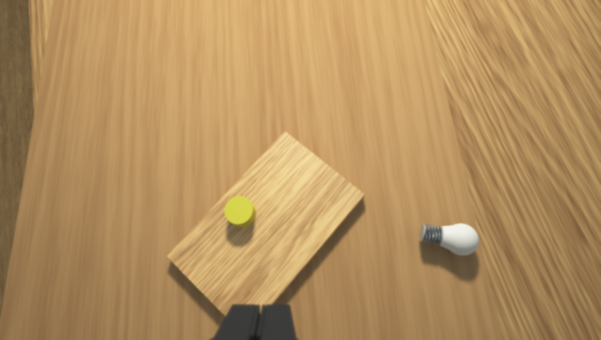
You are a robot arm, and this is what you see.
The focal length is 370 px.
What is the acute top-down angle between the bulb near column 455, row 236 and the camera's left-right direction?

roughly 11 degrees

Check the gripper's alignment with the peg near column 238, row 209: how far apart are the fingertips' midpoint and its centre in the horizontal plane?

roughly 8 cm

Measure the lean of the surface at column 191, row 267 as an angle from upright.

roughly 90 degrees

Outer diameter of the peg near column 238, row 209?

roughly 2 cm

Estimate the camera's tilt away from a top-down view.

roughly 18 degrees

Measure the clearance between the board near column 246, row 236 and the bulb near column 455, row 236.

roughly 5 cm

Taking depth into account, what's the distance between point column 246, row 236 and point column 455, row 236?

roughly 15 cm

